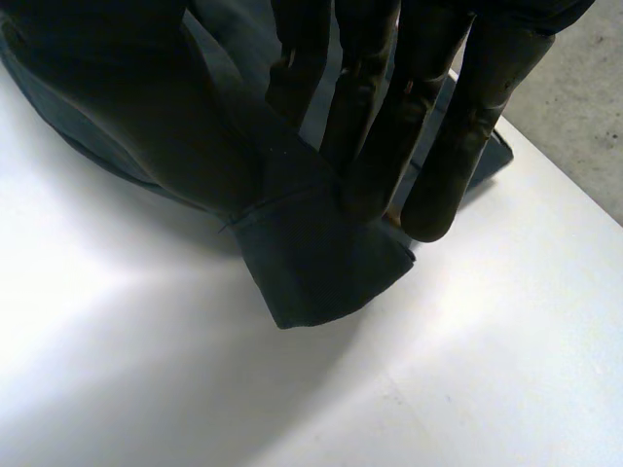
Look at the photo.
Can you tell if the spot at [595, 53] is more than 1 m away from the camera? No.
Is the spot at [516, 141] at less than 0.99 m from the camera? Yes.
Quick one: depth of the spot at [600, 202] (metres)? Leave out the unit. 0.559
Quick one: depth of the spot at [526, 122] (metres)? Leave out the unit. 0.613
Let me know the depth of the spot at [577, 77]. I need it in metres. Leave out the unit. 0.552
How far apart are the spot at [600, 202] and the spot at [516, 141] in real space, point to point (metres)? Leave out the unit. 0.148
